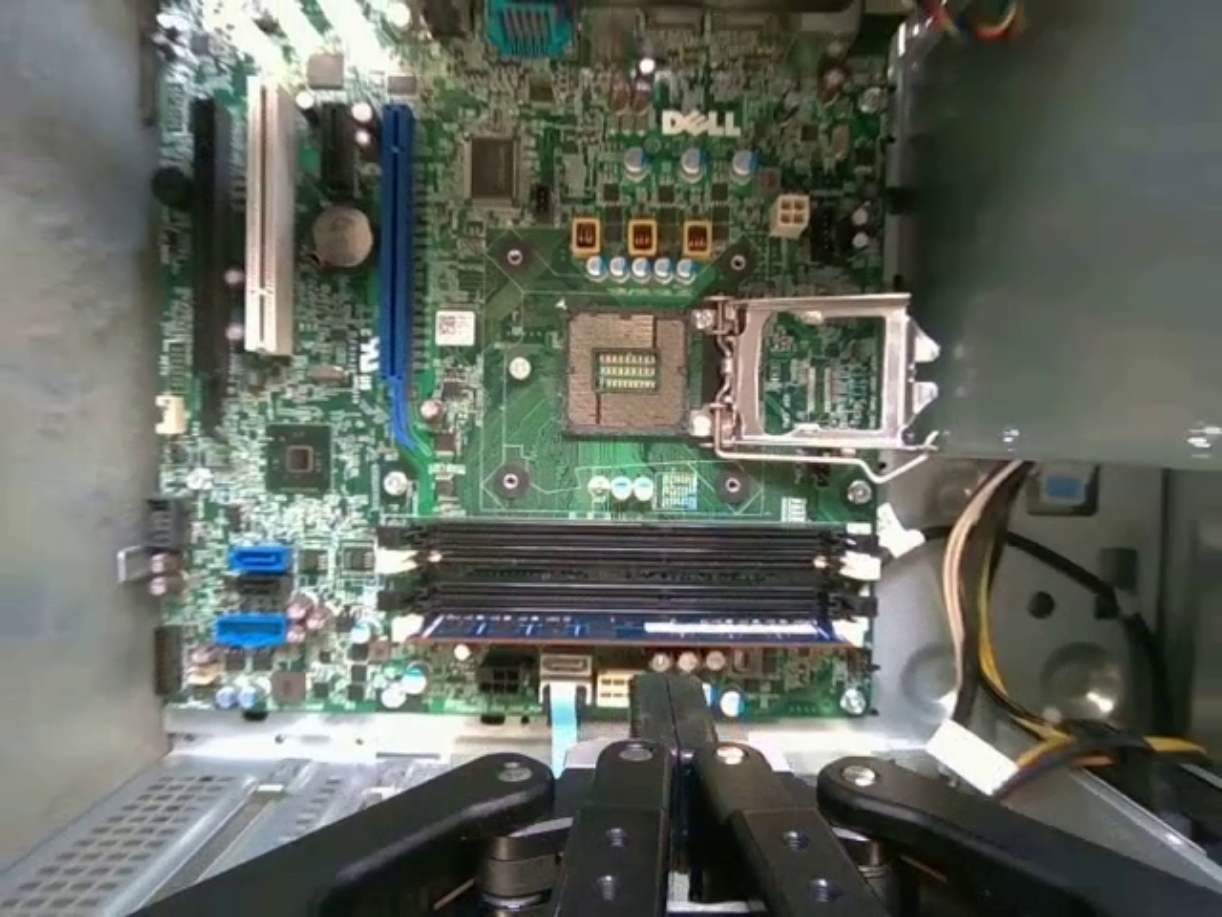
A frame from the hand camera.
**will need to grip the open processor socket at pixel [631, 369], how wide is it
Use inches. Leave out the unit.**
1.6

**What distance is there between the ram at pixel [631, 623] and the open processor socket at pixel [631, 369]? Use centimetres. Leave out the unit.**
8.4

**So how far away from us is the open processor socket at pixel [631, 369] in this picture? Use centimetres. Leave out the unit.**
25.5

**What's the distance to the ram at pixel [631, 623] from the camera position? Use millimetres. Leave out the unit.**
244

